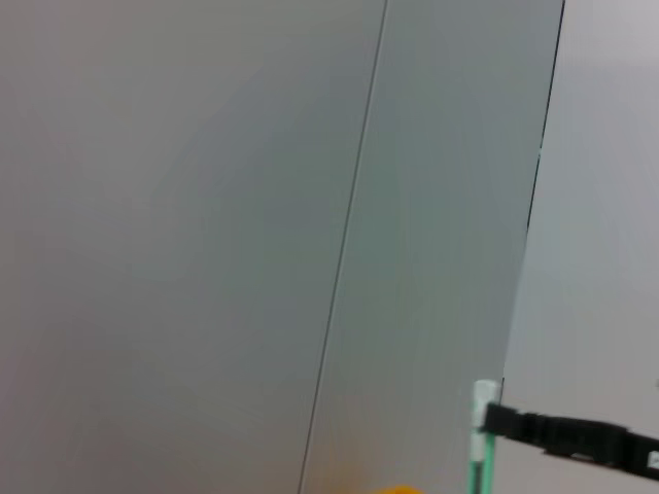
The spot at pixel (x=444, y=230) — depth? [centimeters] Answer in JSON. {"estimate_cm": 71}
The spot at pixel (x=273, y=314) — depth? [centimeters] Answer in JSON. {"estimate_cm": 50}
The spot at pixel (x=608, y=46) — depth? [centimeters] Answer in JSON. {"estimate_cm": 87}
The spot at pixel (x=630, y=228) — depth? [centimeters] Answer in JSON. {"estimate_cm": 81}
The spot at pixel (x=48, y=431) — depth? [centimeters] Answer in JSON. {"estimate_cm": 36}
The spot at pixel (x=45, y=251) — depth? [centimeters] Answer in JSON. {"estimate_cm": 35}
